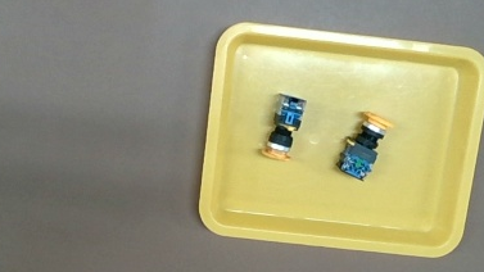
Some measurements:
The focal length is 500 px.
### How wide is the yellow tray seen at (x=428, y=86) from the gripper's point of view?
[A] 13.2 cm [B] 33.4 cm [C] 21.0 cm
B

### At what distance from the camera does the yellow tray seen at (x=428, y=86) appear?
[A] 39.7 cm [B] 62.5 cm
B

